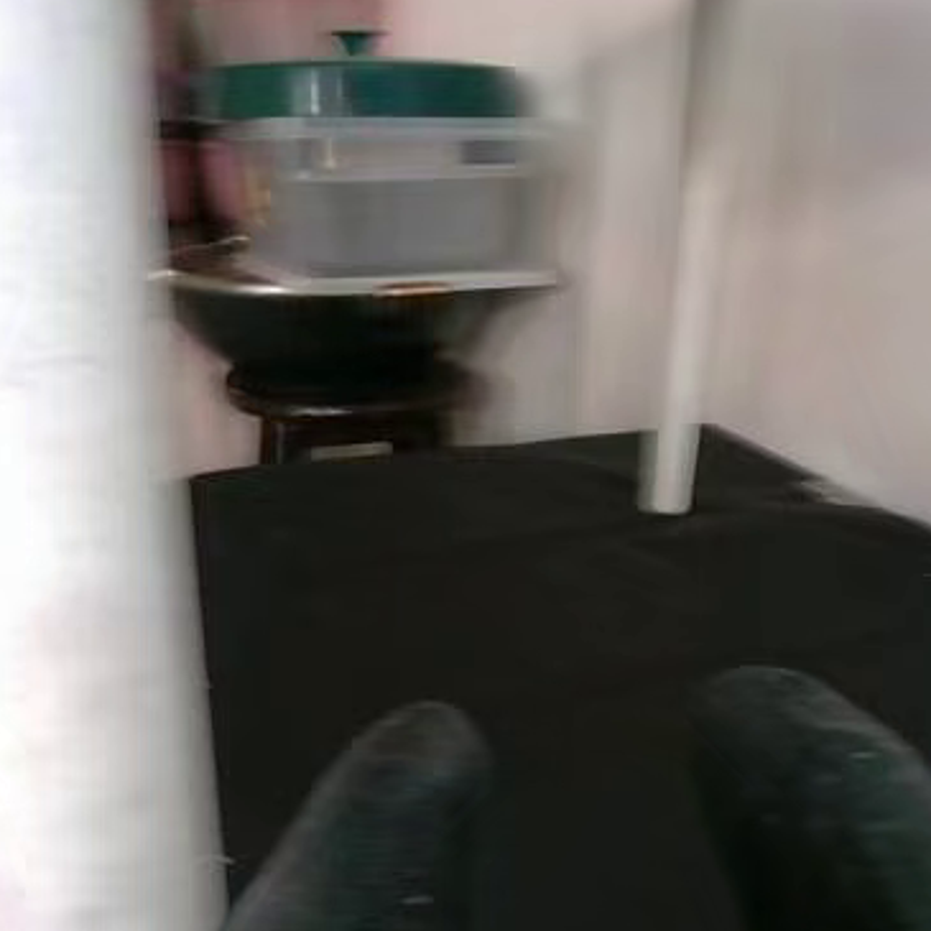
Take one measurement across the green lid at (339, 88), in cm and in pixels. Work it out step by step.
Real size: about 27.7 cm
Endpoints: (207, 90), (521, 87)
Size in the image = sqrt((521 - 207)^2 + (90 - 87)^2) = 314 px
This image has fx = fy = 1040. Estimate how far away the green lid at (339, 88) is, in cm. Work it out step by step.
Depth = focal length * real size / size in the image = 1040 * 27.7 / 314 = 91.7 cm
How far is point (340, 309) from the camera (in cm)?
90.6
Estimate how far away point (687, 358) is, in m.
0.695
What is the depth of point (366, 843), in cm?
7.0
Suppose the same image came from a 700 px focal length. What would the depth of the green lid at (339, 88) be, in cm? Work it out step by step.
Depth = focal length * real size / size in the image = 700 * 27.7 / 314 = 61.8 cm
